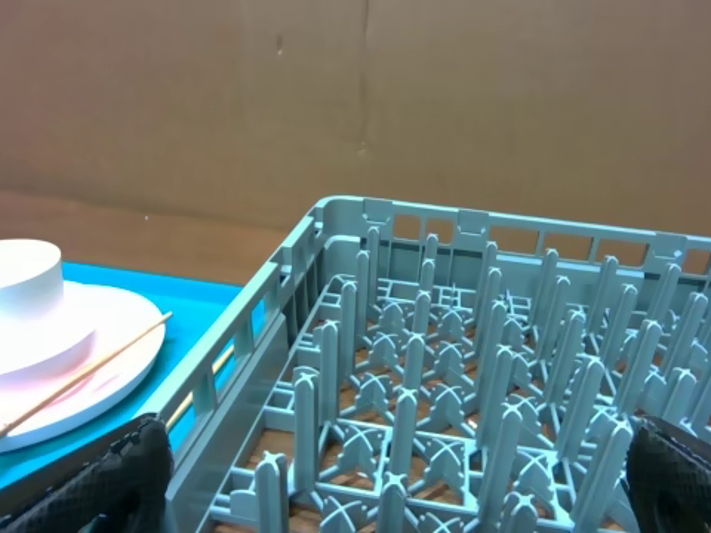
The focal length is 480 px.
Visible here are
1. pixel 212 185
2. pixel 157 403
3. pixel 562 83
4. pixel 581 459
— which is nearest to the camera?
pixel 157 403

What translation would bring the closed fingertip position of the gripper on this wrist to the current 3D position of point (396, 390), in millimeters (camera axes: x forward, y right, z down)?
(263, 23, 58)

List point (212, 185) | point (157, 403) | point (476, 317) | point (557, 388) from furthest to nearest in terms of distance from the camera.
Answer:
point (212, 185), point (476, 317), point (557, 388), point (157, 403)

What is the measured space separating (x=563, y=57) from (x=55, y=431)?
0.547 m

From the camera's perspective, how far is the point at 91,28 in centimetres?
61.8

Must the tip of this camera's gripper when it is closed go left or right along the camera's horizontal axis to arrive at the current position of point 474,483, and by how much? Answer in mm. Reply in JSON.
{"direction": "right", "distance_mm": 64}

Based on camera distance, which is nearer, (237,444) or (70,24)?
(237,444)

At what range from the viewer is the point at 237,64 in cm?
58.6

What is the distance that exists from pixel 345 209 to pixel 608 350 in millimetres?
269

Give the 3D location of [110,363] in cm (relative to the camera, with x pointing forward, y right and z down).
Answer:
(35.8, -17.4, 6.9)

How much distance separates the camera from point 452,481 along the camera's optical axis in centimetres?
28.4

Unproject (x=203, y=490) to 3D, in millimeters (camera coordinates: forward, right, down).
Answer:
(256, -78, 116)

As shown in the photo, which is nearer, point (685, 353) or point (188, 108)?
point (685, 353)

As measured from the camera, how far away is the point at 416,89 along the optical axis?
542 mm

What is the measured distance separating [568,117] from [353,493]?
0.446 m

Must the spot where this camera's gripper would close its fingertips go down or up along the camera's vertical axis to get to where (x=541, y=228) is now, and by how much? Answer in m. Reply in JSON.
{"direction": "up", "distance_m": 0.071}

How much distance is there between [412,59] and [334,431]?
406 mm

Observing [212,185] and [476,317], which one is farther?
[212,185]

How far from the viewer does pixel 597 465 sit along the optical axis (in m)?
0.230

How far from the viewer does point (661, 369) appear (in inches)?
14.66

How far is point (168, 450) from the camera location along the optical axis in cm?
9.9

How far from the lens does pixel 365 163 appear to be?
59.4cm

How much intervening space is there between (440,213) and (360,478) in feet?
0.851

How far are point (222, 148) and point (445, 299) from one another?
1.179 ft

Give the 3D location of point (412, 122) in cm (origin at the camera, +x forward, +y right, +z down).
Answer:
(55.8, 6.8, -16.9)

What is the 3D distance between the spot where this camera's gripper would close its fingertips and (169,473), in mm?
47

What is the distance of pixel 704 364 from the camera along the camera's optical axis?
363mm
